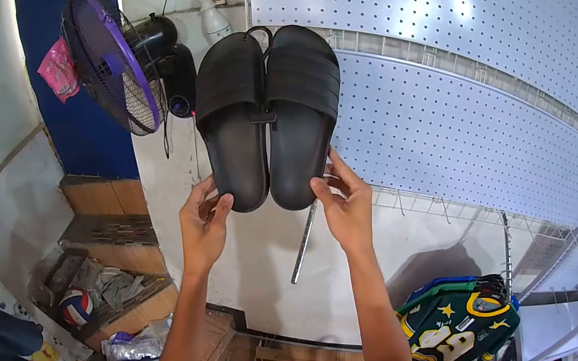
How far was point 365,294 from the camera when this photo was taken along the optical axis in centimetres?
34.5

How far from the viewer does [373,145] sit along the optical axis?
0.57m

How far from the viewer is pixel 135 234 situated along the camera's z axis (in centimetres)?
115.1

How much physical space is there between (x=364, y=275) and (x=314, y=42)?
343 mm

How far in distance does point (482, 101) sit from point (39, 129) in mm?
1820

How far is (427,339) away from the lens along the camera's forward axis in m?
0.85

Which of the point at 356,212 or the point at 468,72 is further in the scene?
the point at 468,72

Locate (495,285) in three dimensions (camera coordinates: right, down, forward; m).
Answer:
(0.690, 0.321, 0.624)

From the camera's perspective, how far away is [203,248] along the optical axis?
35.3cm

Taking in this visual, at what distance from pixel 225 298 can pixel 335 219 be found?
1153 mm

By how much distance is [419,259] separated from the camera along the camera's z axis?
43.29 inches

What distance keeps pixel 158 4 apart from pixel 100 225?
48.79 inches

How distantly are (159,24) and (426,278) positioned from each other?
1.49 meters

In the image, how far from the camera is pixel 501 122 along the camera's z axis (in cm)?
45.0

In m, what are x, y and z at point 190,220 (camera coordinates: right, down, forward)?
(-0.141, 0.057, 0.362)

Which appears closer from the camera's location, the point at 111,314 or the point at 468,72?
the point at 468,72

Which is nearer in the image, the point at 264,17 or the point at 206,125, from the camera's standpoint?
the point at 206,125

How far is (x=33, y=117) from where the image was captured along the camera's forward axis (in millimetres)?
947

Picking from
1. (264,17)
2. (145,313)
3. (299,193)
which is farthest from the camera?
(145,313)

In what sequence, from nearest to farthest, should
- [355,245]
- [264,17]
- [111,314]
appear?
1. [355,245]
2. [264,17]
3. [111,314]

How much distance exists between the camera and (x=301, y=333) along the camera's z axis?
52.08 inches

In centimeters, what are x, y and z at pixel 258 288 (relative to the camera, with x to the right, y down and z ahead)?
(-13.4, 50.5, 117.1)

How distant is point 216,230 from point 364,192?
219mm
